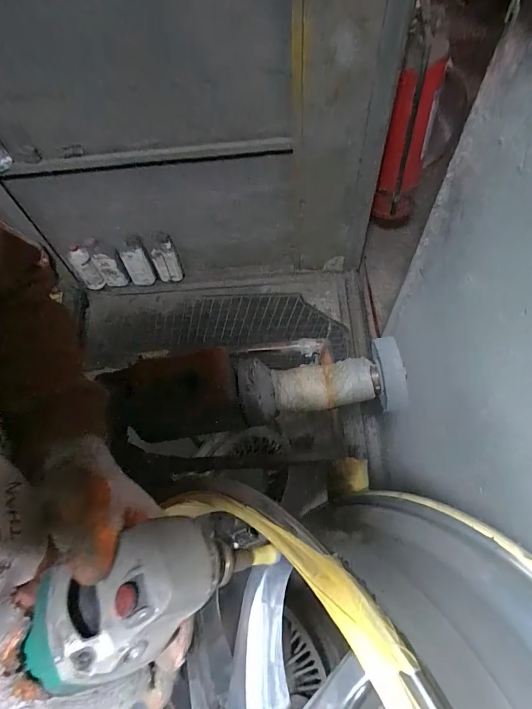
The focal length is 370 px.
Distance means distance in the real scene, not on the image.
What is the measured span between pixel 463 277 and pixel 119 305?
1.282m

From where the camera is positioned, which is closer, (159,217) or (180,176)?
(180,176)

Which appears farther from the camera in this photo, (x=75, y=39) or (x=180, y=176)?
(x=180, y=176)

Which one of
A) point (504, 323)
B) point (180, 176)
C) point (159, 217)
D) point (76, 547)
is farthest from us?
point (159, 217)

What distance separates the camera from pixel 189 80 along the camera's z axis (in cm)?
90.7

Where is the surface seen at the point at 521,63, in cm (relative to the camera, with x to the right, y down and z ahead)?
(29.9, -34.1, 43.9)

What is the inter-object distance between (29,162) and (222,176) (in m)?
0.560

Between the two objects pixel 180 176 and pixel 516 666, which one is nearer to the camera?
pixel 516 666

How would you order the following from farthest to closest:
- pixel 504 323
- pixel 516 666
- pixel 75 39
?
pixel 75 39, pixel 504 323, pixel 516 666

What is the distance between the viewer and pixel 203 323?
5.137ft

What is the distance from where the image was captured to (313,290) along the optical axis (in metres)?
1.579

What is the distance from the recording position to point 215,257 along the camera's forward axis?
1.551m

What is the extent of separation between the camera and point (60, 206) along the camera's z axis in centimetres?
120.1

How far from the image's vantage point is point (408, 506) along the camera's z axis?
406mm

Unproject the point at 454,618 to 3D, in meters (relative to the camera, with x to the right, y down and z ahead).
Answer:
(0.152, 0.213, 0.303)

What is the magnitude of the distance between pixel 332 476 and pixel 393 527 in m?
0.133

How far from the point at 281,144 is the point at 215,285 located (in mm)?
620

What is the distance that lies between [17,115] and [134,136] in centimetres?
31.0

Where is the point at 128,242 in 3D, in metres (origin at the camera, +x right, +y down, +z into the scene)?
(-0.506, -0.414, 1.379)

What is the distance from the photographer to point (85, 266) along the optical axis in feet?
4.467

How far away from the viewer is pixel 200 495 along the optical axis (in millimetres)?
306

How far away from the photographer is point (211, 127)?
1053 mm

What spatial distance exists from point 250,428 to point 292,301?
3.442ft
